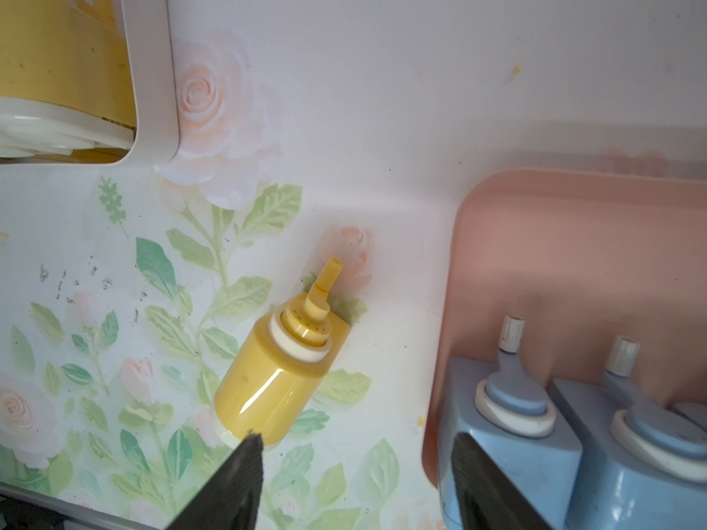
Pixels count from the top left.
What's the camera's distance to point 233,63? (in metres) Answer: 0.209 m.
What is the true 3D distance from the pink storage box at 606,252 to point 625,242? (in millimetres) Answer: 11 mm.
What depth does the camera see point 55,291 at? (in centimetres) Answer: 27.5 cm.
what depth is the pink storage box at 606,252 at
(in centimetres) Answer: 17.6 cm.
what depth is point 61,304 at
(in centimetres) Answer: 27.6 cm.
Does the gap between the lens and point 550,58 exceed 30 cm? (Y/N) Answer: N.
